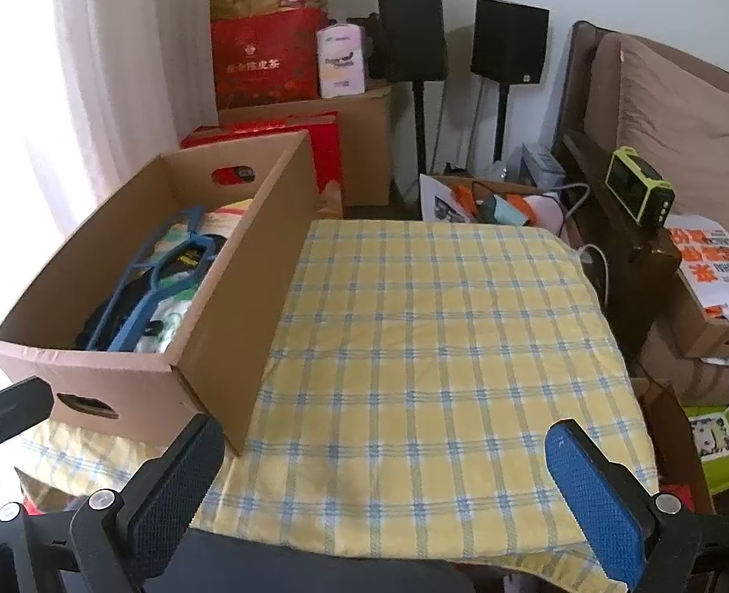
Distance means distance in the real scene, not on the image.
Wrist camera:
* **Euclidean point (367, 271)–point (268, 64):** 0.562 meters
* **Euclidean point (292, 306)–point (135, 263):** 0.203 meters
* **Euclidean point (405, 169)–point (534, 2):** 0.676 meters
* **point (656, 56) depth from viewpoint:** 0.636 meters
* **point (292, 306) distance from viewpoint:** 0.393 meters
